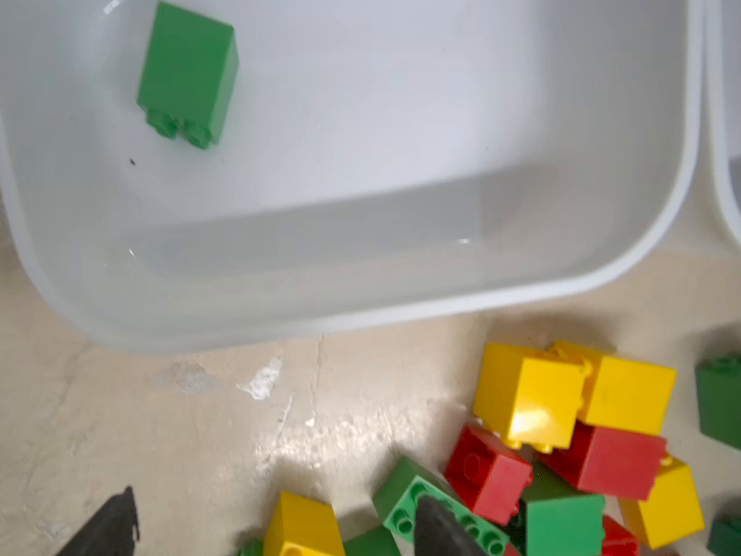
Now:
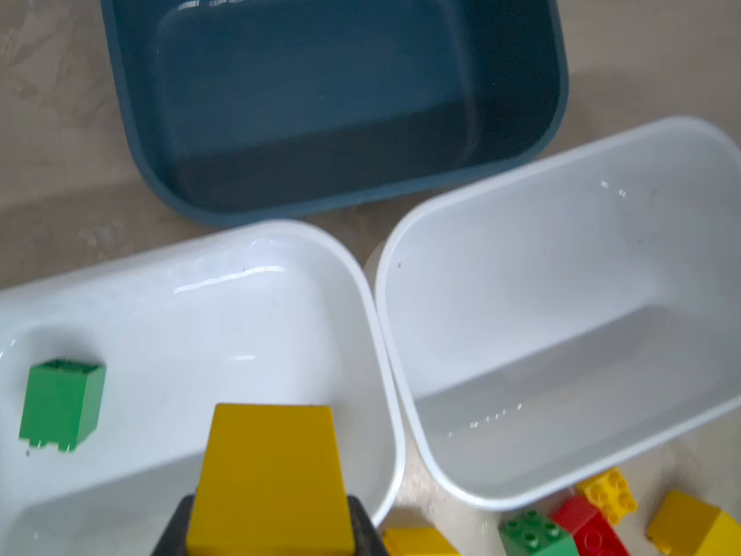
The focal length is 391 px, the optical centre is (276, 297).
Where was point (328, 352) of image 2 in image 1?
[535, 87]
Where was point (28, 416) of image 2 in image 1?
[151, 72]
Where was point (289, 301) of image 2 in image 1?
[492, 7]
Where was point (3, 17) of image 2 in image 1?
out of view
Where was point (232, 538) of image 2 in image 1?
moved
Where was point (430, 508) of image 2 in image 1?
[618, 328]
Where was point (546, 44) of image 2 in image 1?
out of view
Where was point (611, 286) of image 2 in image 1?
out of view
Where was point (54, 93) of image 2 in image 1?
out of view
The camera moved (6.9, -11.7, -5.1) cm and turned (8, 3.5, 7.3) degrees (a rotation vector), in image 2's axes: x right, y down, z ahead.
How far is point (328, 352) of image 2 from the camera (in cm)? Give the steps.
Match in image 1: (535, 87)
Lens distortion: small, but non-square pixels can throw off triangulation
Depth by eye ≈ 26.1 cm
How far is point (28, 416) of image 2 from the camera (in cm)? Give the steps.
Match in image 1: (151, 72)
Lens distortion: small, but non-square pixels can throw off triangulation
Depth by eye ≈ 21.6 cm
